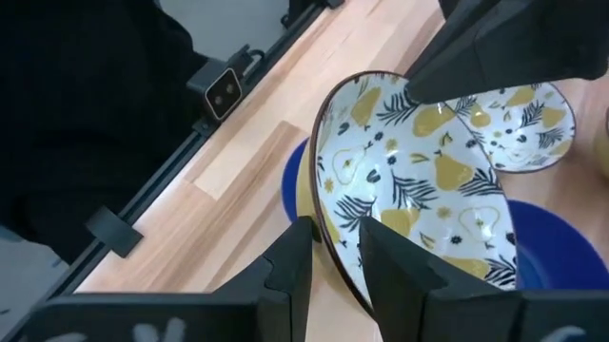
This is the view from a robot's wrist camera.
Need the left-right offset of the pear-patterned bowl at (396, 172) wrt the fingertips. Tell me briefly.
Estimate: 40 mm to the right.
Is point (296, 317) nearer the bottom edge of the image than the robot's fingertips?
Yes.
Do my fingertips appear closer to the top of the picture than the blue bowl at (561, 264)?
Yes.
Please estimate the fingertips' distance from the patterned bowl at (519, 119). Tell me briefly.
Estimated at 278 mm.
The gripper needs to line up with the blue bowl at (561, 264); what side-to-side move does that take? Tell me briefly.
Close to 190 mm to the right.
